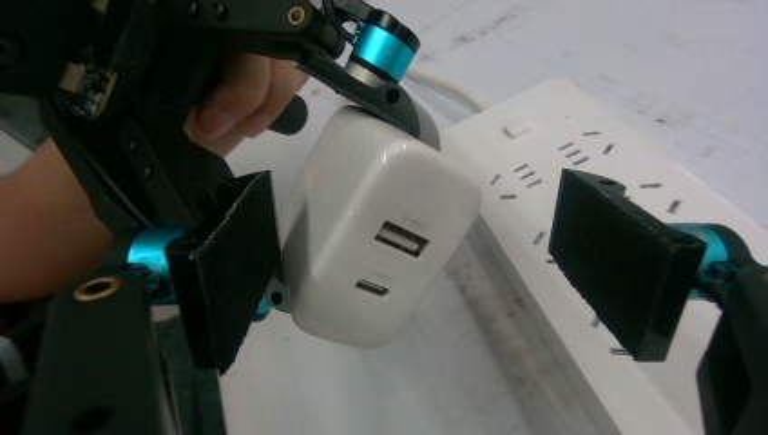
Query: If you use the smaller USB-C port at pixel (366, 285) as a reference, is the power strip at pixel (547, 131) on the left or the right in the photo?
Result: right
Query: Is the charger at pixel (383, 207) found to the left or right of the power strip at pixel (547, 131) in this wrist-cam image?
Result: left
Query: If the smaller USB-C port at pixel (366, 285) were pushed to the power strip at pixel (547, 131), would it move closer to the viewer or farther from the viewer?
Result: farther
